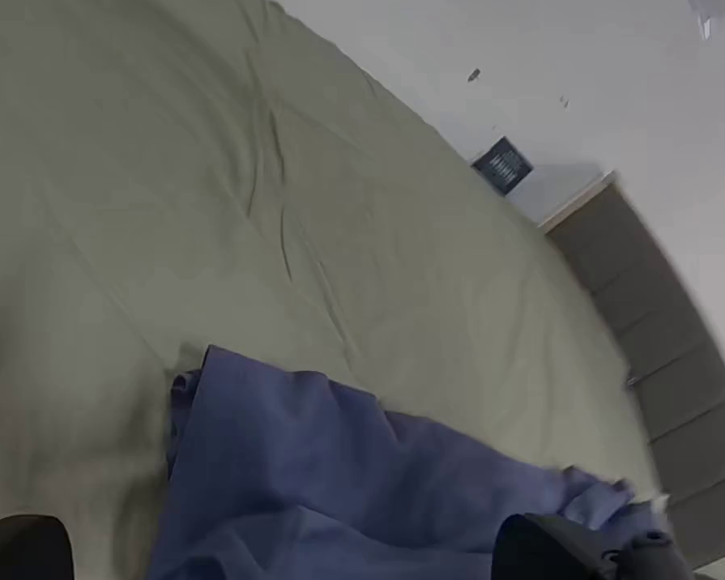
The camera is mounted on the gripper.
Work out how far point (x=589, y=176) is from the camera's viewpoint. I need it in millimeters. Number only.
1482

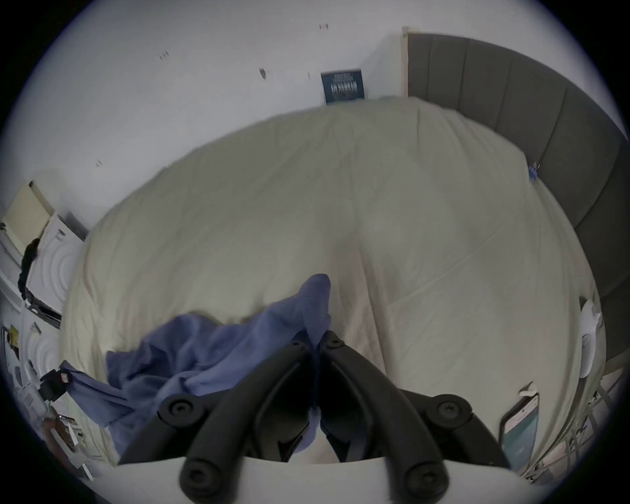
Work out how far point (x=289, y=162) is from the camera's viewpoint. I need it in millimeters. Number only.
347

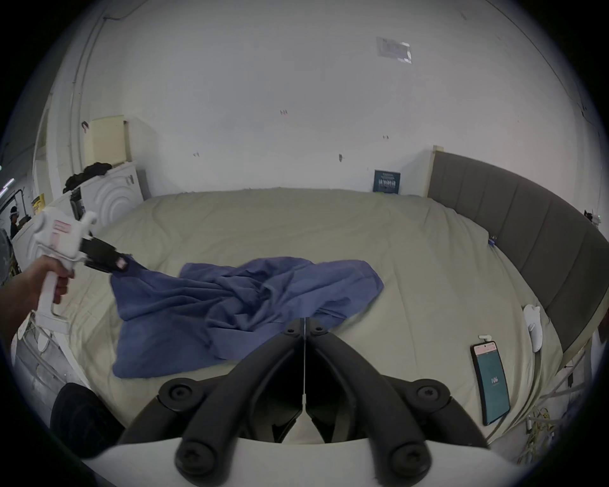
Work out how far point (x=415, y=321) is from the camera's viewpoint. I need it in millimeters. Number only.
270

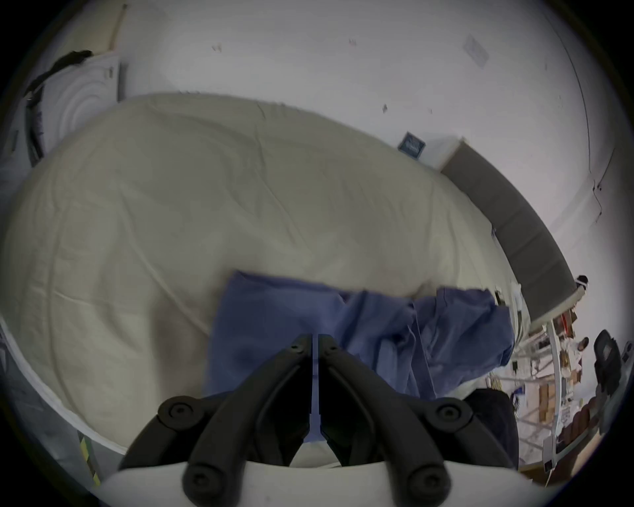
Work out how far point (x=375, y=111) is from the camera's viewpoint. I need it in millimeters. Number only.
856

